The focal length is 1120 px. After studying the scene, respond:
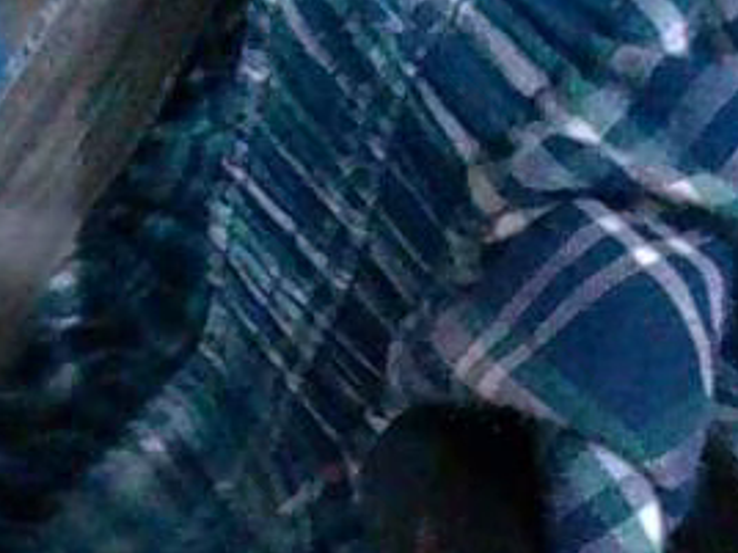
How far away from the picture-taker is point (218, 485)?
0.137 m

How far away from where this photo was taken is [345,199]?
0.106 meters

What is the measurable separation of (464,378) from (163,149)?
0.068m

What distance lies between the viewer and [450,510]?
0.219 feet

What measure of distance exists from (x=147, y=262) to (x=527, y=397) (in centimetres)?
7.8

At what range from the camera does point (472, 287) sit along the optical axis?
0.081 metres

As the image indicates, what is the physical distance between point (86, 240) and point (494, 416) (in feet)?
0.261

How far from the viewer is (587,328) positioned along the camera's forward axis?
71 mm

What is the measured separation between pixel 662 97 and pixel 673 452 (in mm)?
25

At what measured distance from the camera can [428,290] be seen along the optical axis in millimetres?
91

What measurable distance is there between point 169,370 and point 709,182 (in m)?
0.085

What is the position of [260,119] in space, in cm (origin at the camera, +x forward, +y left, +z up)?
(11.8, 1.1, 1.6)

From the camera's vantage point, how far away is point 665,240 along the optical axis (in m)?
0.073

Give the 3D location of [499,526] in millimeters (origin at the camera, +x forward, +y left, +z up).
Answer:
(66, -8, -15)

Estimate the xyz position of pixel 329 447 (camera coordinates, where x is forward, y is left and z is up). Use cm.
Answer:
(12.0, 0.4, -1.8)

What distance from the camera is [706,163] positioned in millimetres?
75

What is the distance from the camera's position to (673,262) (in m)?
0.072
